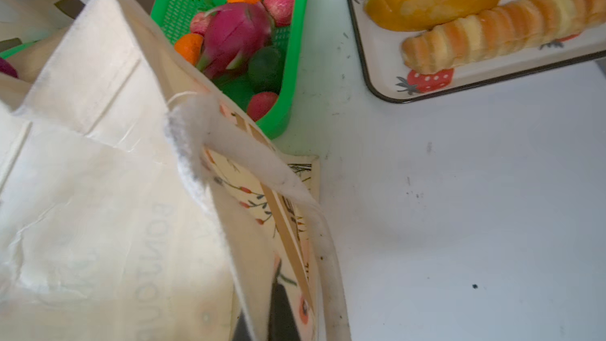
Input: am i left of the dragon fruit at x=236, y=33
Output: No.
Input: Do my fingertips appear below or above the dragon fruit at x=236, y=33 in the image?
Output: Below.
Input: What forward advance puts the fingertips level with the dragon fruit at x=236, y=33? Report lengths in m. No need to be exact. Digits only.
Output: 0.34
